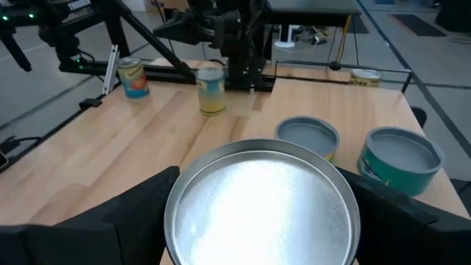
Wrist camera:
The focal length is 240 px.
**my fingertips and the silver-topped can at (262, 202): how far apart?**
0.7 in

